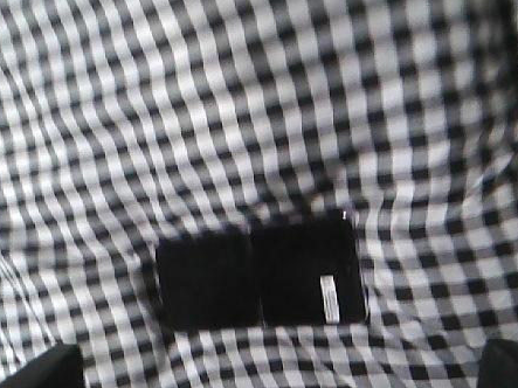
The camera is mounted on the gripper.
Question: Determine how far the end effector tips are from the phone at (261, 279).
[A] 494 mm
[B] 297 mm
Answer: [B] 297 mm

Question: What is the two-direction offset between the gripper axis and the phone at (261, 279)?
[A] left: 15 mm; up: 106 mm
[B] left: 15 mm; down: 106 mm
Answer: [B] left: 15 mm; down: 106 mm

